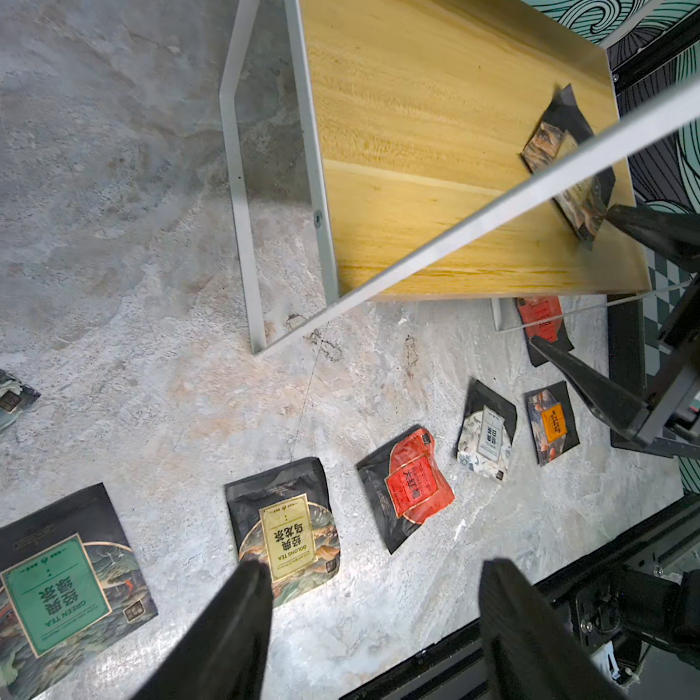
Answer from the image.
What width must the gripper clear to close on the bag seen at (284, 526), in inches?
3.0
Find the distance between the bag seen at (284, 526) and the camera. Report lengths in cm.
30.1
